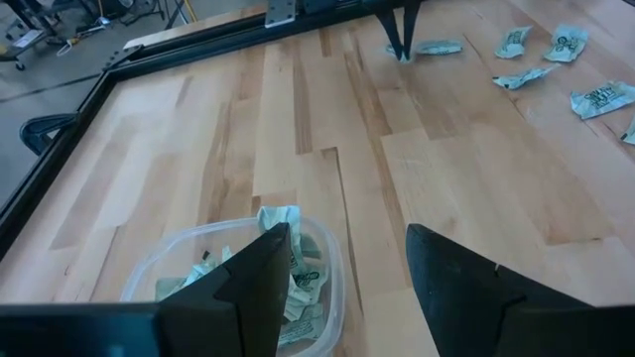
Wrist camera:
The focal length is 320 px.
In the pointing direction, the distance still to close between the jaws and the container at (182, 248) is 15 centimeters.
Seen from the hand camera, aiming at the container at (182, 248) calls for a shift down.
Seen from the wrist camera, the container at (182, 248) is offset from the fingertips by 13 centimeters left.
